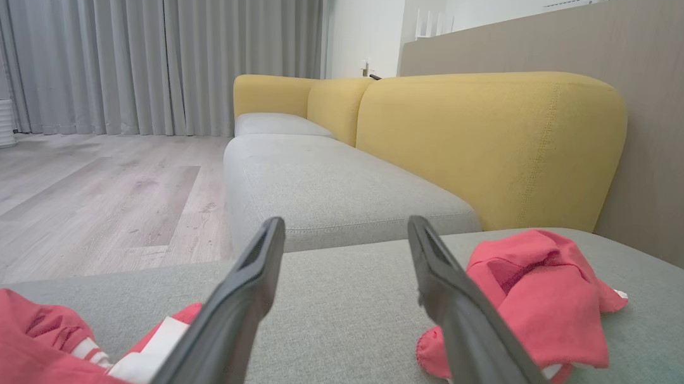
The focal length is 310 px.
Looking through the camera, the spot at (626, 185) is about 30.2 in away.
Looking through the camera, the yellow backrest near (489, 143) is about 31.4 in away.
The spot at (474, 227) is at a depth of 30.1 in.
Looking at the spot at (648, 154) and the spot at (479, 329), the one further back is the spot at (648, 154).
Comparing how far the spot at (449, 119) and the spot at (403, 1) are from the camera, the farther is the spot at (403, 1).
